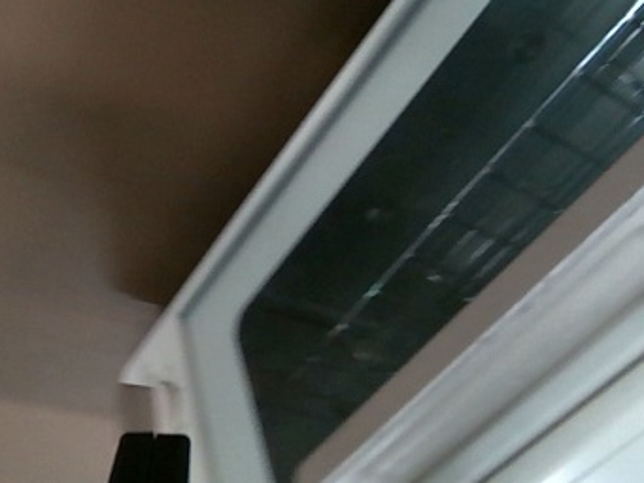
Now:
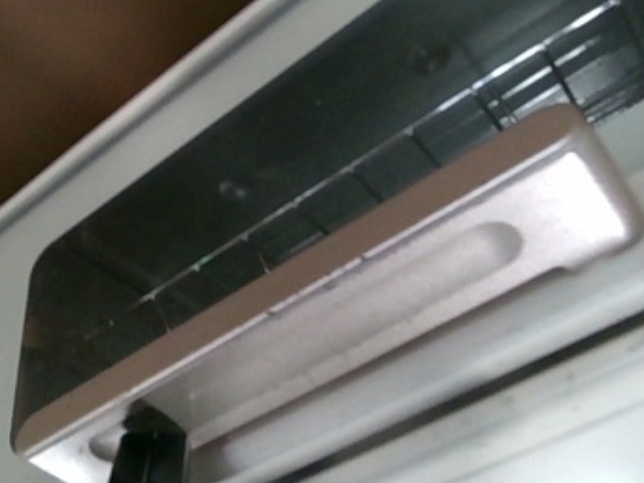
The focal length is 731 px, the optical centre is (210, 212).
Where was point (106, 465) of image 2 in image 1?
[356, 476]
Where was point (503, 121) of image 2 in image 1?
[613, 88]
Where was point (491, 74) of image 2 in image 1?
[590, 53]
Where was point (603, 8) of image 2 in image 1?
out of view
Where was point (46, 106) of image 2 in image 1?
[200, 191]
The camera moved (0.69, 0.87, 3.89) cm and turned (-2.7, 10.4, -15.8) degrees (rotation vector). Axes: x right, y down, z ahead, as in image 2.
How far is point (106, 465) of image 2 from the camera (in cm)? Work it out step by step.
Same point in image 1: (356, 476)
Lens distortion: small
Corrected for the turn = (356, 476) rotated by (2.7, -10.4, 15.8) degrees = (152, 446)
Shift in x = 152 - 106 = 46 px
Pixels from centre = 152 - 210 = -58 px
Depth = (focal length · move right - pixels from centre · move ahead) / shift = (731 · 0.69 - (-58) · 3.89) / 46 = (504.39 - (-225.62)) / 46 = 730.01 / 46 = 15.9 cm
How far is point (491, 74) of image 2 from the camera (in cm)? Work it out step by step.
Same point in image 1: (590, 53)
Lens distortion: small
Corrected for the turn = (590, 53) rotated by (2.7, -10.4, 15.8) degrees = (469, 116)
Shift in y = 116 - 74 = 42 px
Pixels from centre = 116 - 212 = -96 px
Depth = (focal length · move down - pixels from centre · move ahead) / shift = (731 · 0.87 - (-96) · 3.89) / 42 = (635.97 - (-373.44)) / 42 = 1009.41 / 42 = 24.0 cm
